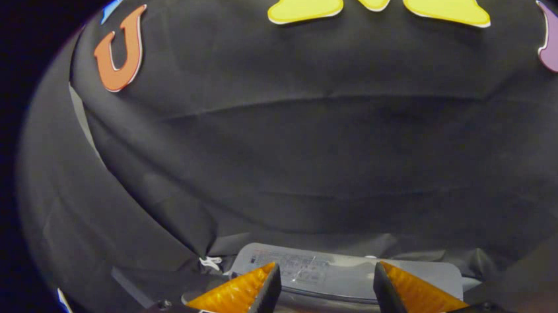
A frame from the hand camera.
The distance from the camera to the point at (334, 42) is 9.0 in.
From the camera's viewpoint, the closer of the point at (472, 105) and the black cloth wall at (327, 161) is the point at (472, 105).
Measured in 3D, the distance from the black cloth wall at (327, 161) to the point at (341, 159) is 0.9 in.
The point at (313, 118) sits 12.7 in from the camera.
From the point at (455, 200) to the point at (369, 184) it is 7.3 in.
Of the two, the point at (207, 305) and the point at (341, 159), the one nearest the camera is the point at (207, 305).
